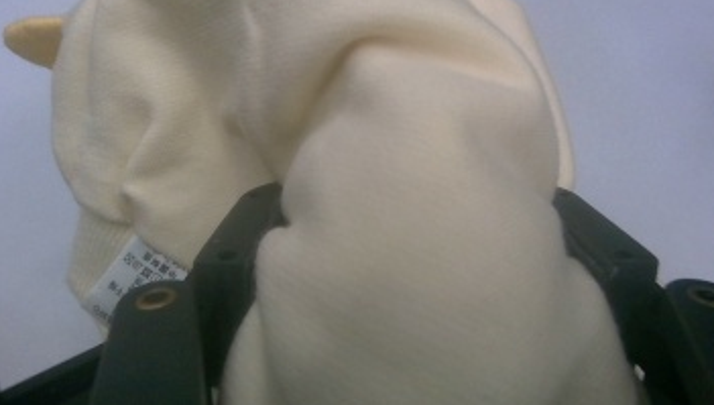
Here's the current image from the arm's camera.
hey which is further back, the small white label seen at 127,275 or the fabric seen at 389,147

the small white label

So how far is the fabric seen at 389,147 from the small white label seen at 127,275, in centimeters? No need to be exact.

8 centimeters

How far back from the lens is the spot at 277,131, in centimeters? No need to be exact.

9 centimeters

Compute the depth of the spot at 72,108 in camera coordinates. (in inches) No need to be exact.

4 inches

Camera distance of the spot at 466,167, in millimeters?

69 millimeters

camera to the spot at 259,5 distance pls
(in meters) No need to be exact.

0.08 meters

